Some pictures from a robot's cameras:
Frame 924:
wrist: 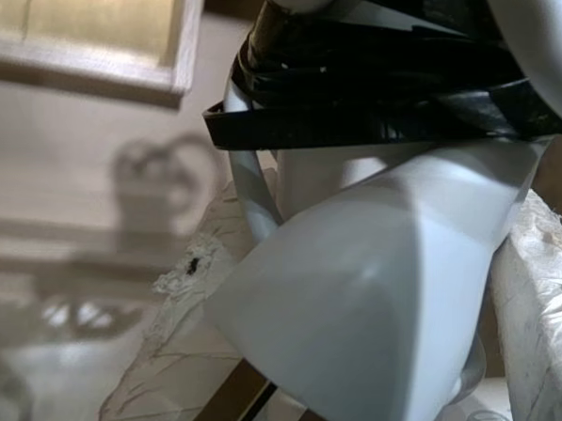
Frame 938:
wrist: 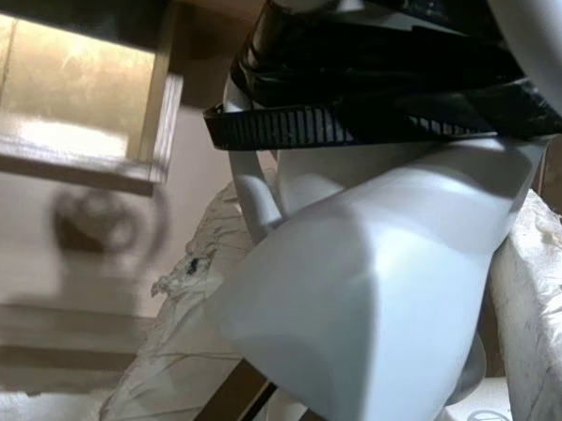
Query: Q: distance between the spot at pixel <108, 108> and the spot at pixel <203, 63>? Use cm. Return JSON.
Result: {"result_cm": 29.7}
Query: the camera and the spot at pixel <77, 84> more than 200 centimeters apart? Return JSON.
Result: {"result": false}
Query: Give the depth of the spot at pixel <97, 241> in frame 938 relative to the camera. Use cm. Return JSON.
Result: {"result_cm": 74.0}
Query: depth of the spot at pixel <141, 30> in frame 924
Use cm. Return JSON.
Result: {"result_cm": 96.8}
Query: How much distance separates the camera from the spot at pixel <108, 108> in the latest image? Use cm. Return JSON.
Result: {"result_cm": 100.2}
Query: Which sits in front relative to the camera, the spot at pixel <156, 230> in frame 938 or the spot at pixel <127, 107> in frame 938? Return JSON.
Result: {"result": "spot at pixel <156, 230> in frame 938"}
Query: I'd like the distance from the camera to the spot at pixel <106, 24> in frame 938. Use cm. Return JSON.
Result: {"result_cm": 76.9}
